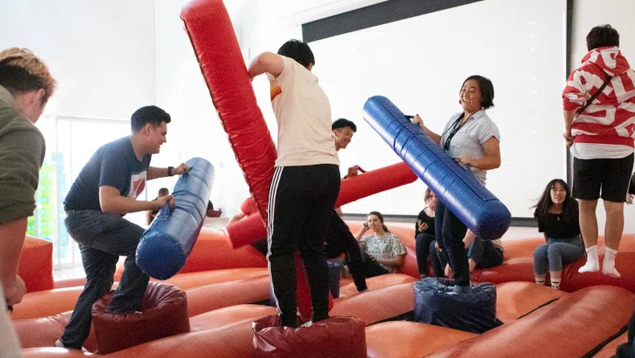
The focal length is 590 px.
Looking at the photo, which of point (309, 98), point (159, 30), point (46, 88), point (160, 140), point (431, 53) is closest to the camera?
point (46, 88)

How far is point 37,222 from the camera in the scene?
26.9ft

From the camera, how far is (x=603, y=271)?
11.2 ft

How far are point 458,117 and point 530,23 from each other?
244 cm

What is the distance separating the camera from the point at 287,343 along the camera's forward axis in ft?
7.26

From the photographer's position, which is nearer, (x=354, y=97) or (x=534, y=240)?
(x=534, y=240)

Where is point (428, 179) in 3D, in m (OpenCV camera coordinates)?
(0.56, 0.00, 2.96)

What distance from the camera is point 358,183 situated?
12.2 ft

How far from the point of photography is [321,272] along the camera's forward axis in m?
2.45

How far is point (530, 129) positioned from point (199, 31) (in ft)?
12.0

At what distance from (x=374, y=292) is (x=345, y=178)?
2.46 ft

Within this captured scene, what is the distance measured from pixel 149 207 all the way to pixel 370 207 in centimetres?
402

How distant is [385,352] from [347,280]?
86.7 inches

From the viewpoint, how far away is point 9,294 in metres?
1.58

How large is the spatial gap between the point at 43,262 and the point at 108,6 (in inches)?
218

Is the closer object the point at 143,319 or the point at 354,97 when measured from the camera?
the point at 143,319

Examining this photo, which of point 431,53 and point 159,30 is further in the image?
point 159,30

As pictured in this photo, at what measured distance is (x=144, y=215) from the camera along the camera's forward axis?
873cm

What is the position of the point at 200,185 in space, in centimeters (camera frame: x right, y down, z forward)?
(-63, 4, 320)

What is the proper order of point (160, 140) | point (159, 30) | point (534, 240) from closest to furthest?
point (160, 140)
point (534, 240)
point (159, 30)

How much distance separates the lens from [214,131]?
8336mm

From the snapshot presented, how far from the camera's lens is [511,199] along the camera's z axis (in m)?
5.42

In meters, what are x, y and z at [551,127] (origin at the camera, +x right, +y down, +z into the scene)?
(2.04, -0.45, 5.11)
